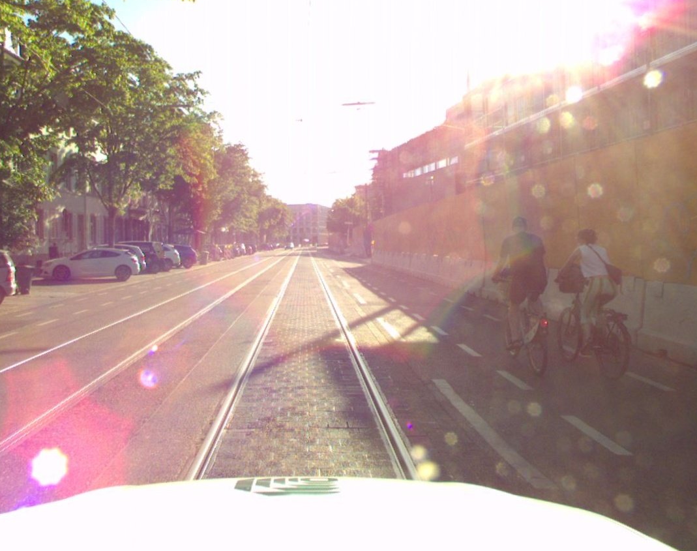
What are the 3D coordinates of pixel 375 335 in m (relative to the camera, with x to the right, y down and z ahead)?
(0.34, 0.93, 10.42)

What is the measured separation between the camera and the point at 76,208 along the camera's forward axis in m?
37.5

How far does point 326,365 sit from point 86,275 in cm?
2268

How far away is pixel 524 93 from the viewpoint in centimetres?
2843

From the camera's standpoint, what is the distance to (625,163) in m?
9.98

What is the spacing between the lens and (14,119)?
19.4m

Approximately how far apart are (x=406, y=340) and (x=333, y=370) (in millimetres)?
2722

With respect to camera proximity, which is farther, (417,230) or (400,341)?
(417,230)

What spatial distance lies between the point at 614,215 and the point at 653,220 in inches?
43.4

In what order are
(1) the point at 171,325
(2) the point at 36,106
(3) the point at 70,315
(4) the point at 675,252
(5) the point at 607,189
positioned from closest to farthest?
(4) the point at 675,252
(5) the point at 607,189
(1) the point at 171,325
(3) the point at 70,315
(2) the point at 36,106

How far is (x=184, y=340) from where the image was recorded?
9.76 meters

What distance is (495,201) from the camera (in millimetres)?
16552

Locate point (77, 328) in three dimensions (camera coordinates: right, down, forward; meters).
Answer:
(-5.22, 0.99, 11.57)

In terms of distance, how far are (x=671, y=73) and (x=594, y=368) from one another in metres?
14.2

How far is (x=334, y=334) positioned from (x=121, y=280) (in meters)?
20.0

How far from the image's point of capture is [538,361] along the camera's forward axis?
8064 mm

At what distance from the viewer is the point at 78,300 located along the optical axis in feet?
59.8

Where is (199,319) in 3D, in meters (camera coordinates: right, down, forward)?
(-3.06, 0.86, 12.45)

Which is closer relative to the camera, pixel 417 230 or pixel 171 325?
pixel 171 325

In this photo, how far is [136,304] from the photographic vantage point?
16.1m

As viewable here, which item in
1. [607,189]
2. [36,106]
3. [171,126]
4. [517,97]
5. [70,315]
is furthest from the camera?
[171,126]

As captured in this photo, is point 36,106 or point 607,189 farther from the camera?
point 36,106

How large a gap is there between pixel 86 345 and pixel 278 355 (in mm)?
3159
